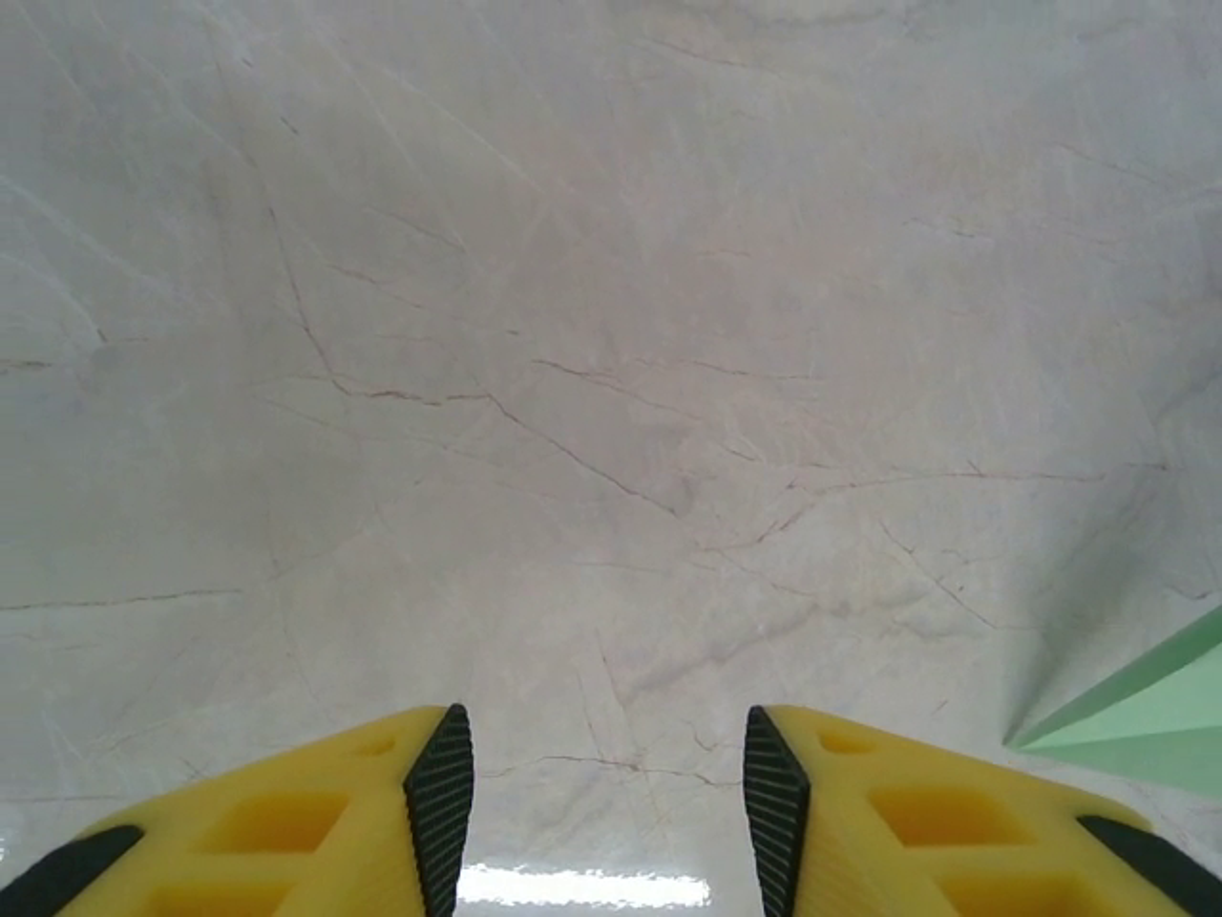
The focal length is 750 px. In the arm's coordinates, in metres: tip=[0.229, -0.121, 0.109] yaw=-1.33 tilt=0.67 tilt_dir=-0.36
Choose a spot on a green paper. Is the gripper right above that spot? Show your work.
Green paper: pixel (1148, 725)
Going straight down, the gripper lands at: (440, 640)
Offset right in the image: about 0.215 m
Offset up in the image: about -0.037 m
Image right, in the arm's axes = (cos(yaw), sin(yaw)) = (cos(-1.33), sin(-1.33)) = (0.238, -0.971)
Image up, in the arm's axes = (-sin(yaw), cos(yaw)) = (0.971, 0.238)
Move = offset right * image right + offset up * image up = 0.215 * (0.238, -0.971) + (-0.037) * (0.971, 0.238) = (0.015, -0.218) m
New position = tip + move = (0.229, -0.121) + (0.015, -0.218) = (0.244, -0.339) m
Length of the move = sqrt(0.015^2 + (-0.218)^2) = 0.219 m
Lined up (within 0.02 m)? 0.219 >= 0.02, so no
